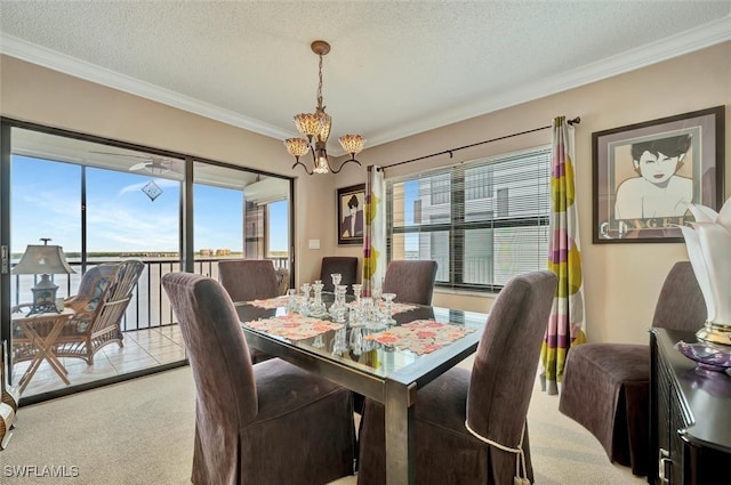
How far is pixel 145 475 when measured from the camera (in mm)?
1529

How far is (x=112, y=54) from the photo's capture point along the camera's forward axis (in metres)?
2.21

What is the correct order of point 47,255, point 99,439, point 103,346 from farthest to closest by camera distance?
point 103,346 > point 47,255 > point 99,439

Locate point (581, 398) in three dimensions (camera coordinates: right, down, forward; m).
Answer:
(1.31, 0.95, 1.86)

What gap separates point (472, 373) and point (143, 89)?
10.7 feet

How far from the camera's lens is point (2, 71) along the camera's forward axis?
2062mm

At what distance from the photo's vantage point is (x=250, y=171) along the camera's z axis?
3.59m

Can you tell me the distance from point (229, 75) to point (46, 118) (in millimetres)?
1317

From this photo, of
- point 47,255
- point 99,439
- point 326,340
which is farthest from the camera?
point 47,255

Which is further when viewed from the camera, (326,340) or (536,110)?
(536,110)

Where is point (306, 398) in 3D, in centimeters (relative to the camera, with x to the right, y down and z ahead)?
(-27, 71, 139)

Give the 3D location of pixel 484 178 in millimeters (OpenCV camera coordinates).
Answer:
(1174, -629, 3018)

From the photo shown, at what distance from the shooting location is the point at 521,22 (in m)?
1.89

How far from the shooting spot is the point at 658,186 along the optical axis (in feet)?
6.98

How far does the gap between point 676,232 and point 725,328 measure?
1.29m

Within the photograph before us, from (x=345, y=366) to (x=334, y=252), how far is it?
129 inches

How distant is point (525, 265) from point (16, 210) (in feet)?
13.4

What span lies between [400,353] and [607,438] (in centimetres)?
137

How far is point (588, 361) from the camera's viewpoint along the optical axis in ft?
5.96

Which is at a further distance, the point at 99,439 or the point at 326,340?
the point at 99,439

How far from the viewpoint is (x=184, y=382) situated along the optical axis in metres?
2.63

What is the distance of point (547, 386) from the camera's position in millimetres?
2436

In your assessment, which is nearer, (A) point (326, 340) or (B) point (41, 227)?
(A) point (326, 340)
